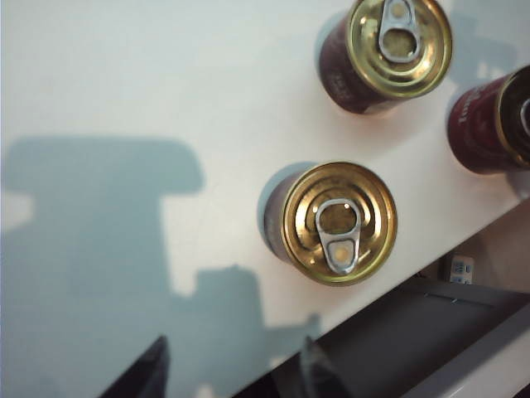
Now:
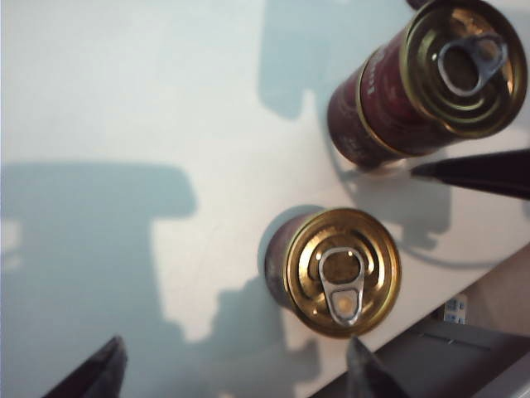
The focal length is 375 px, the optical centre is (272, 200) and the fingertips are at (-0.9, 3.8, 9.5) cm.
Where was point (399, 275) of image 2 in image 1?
[395, 225]
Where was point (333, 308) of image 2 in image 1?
[330, 257]
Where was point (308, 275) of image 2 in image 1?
[305, 227]
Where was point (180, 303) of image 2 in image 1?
[183, 258]
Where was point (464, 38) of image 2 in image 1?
out of view
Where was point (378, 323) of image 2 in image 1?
[374, 271]
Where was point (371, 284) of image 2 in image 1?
[367, 235]
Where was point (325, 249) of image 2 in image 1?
[321, 202]
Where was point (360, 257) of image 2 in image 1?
[356, 208]
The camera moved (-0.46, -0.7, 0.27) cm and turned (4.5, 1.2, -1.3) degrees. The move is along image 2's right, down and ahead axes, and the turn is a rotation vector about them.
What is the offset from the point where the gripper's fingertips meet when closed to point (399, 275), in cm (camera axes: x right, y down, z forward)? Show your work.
Same point in image 1: (395, 225)
Lens distortion: small
Without the rotation = (395, 225) rotated by (-4.5, -1.2, 1.3) degrees = (386, 257)
Shift in y = 257 - 275 = -18 px
Pixels from centre = 257 - 200 = 57 px
Depth = (focal length · move down - pixels from centre · move ahead) / shift = (375 · (-0.7) - 57 · 0.27) / (-18) = (-262.5 - 15.39) / (-18) = -277.89 / (-18) = 15.4 cm
Right of the camera = (x - centre x) · depth / focal length = (399 - 272) · 15.4 / 375 = 5.2 cm
Down from the camera = (y - centre y) · depth / focal length = (275 - 200) · 15.4 / 375 = 3.1 cm
Offset = (right, down, depth) - fingertips = (5.2, 3.1, 15.4) - (-0.9, 3.8, 9.5) = (6.1, -0.7, 5.9) cm
If I closed now, would that point be between the fingertips? no
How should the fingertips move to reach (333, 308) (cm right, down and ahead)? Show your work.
Same point in image 1: (330, 257)
Lens distortion: small
Without the rotation = (330, 257) rotated by (-4.5, -1.2, 1.3) degrees = (321, 289)
Shift in y = 289 - 308 = -19 px
Pixels from centre = 289 - 200 = 89 px
Depth = (focal length · move down - pixels from centre · move ahead) / shift = (375 · (-0.7) - 89 · 0.27) / (-19) = (-262.5 - 24.03) / (-19) = -286.53 / (-19) = 15.1 cm
Right of the camera = (x - centre x) · depth / focal length = (333 - 272) · 15.1 / 375 = 2.5 cm
Down from the camera = (y - centre y) · depth / focal length = (308 - 200) · 15.1 / 375 = 4.3 cm
Offset = (right, down, depth) - fingertips = (2.5, 4.3, 15.1) - (-0.9, 3.8, 9.5) = (3.4, 0.5, 5.6) cm
If I closed now, would that point be between the fingertips? no
